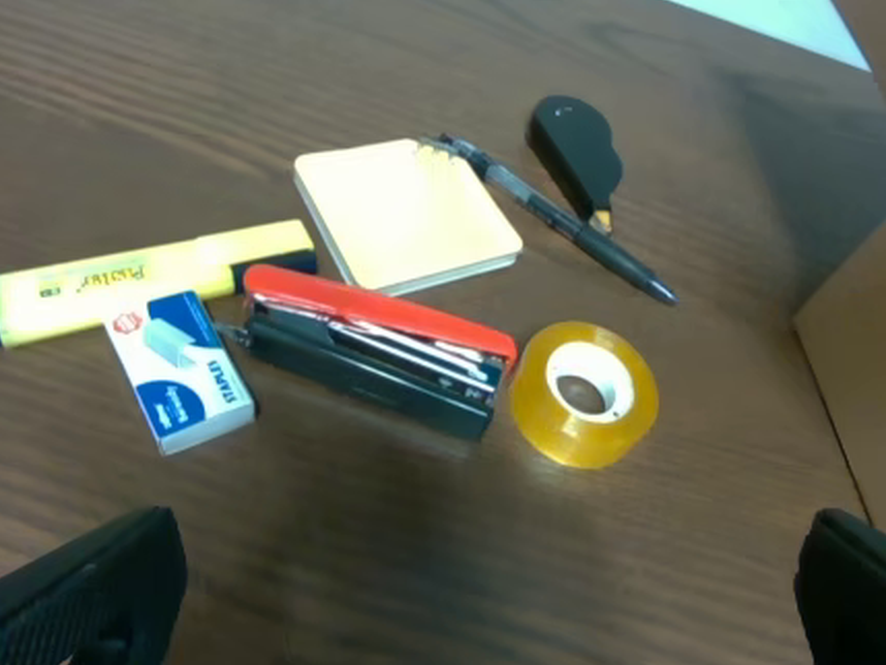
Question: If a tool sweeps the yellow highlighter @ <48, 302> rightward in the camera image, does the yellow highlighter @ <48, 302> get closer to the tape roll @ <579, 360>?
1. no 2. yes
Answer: 2

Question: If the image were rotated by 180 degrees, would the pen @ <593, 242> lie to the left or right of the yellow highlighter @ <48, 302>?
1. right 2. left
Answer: 2

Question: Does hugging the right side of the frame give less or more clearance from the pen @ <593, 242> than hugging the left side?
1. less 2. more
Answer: 1

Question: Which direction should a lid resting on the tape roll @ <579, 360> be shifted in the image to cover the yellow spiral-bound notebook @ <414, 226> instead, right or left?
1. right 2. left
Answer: 2

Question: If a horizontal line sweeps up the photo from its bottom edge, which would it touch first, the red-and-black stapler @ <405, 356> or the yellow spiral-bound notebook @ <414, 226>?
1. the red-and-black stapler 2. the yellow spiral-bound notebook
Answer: 1

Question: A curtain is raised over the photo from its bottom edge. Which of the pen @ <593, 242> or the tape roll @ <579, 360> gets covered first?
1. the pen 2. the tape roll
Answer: 2

